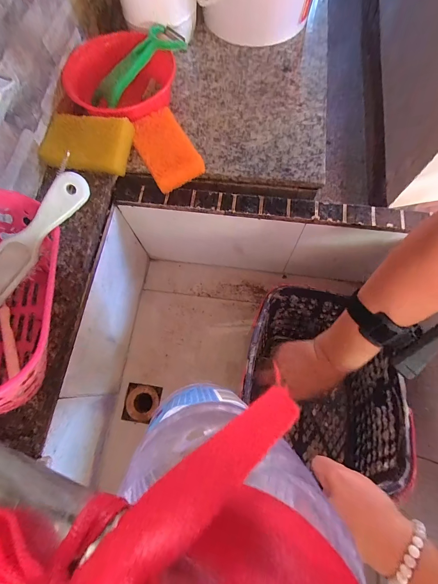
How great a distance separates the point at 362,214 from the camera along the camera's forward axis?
16.01 inches

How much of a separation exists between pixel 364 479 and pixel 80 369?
364 millimetres

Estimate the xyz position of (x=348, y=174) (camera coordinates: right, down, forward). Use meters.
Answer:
(0.616, -0.557, 1.324)

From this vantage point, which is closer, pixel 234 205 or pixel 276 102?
pixel 234 205

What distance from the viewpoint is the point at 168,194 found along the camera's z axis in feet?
1.387

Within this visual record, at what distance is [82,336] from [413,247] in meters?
0.414

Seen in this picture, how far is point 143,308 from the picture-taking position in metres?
0.565

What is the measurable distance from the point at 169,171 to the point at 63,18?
0.971 feet

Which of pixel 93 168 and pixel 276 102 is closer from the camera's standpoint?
pixel 93 168

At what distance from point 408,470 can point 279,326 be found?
0.283 meters

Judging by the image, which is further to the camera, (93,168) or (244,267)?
(244,267)

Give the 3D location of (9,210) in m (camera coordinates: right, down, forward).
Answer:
(-0.217, -0.085, 0.289)

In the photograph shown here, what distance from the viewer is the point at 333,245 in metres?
0.465

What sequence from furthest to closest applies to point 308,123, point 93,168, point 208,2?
point 208,2 > point 308,123 > point 93,168

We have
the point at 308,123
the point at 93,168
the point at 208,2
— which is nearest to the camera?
the point at 93,168

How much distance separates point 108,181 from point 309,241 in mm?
327

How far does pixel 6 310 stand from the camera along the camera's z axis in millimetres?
305

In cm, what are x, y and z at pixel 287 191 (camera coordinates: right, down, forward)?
(10.7, -15.8, 43.7)

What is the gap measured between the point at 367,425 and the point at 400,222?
0.295 m

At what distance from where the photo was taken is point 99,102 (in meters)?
0.455

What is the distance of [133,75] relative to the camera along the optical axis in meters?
0.451

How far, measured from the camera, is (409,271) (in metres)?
0.281

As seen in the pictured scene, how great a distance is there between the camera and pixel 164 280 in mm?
598
